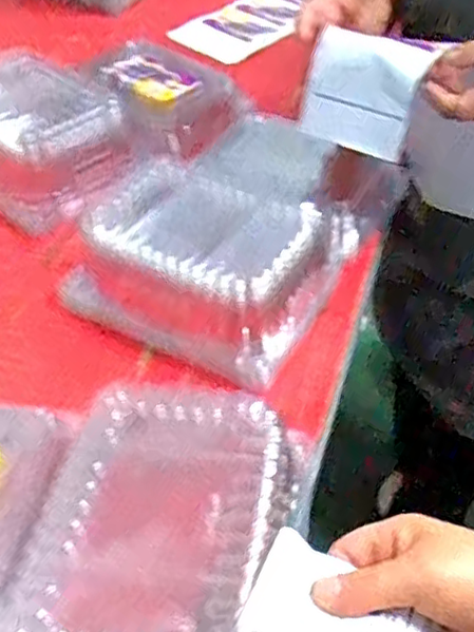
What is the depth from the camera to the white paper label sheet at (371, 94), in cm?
61.7
